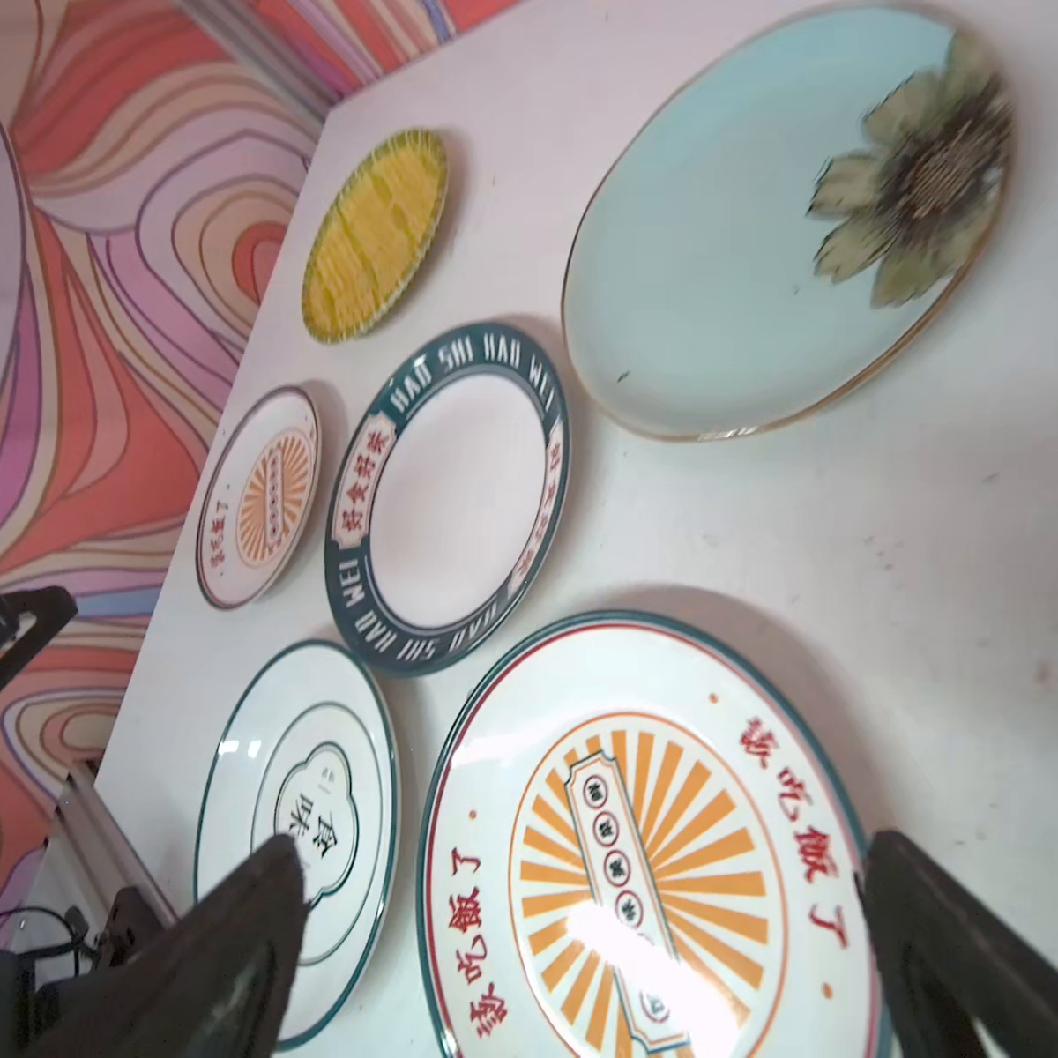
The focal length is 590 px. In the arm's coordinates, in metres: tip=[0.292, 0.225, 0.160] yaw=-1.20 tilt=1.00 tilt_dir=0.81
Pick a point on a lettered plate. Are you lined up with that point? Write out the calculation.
Lettered plate: pixel (452, 475)
Spot straight below the gripper: (818, 834)
Gap right in the image ~ -0.196 m
Gap up in the image ~ 0.182 m
Image right, in the arm's axes = (cos(yaw), sin(yaw)) = (cos(-1.20), sin(-1.20)) = (0.362, -0.932)
Image up, in the arm's axes = (-sin(yaw), cos(yaw)) = (0.932, 0.362)
Move = gap right * image right + gap up * image up = -0.196 * (0.362, -0.932) + 0.182 * (0.932, 0.362) = (0.099, 0.249) m
Goal = tip + move = (0.292, 0.225) + (0.099, 0.249) = (0.391, 0.474) m
Length of the move = sqrt(0.099**2 + 0.249**2) = 0.268 m
Lined up (within 0.02 m)? 0.268 >= 0.02, so no
